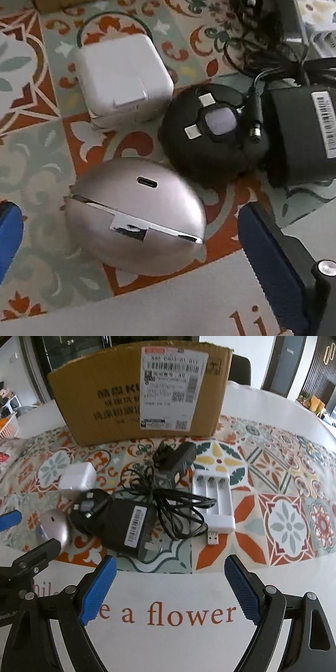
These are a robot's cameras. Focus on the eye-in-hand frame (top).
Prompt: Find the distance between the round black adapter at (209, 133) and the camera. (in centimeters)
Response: It's 14.4 cm away.

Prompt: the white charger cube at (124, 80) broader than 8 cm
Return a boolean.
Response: False

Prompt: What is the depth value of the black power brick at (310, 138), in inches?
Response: About 5.6 in.

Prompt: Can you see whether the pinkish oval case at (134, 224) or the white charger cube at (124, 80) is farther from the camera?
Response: My answer is the white charger cube.

